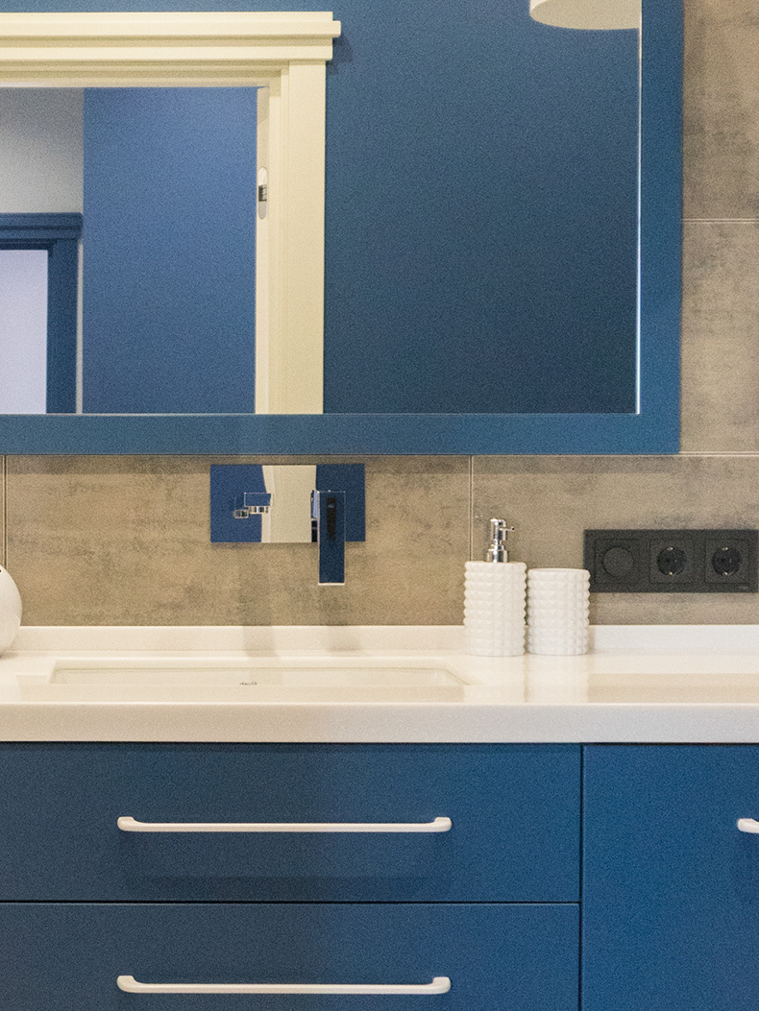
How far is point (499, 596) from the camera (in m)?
2.242
